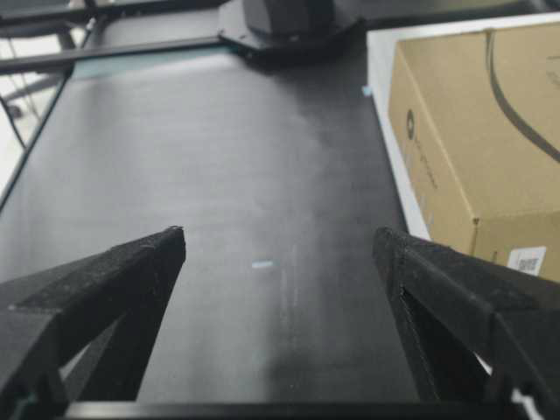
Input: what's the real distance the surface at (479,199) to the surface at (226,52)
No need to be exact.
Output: The 3D distance between the surface at (479,199) and the surface at (226,52) comes to 535mm.
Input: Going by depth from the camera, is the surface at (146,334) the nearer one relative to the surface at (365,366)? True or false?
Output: True
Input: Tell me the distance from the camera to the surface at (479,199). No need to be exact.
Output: The depth of the surface at (479,199) is 326mm.
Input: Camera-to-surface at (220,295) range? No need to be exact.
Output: The distance between the camera and the surface at (220,295) comes out to 466mm.
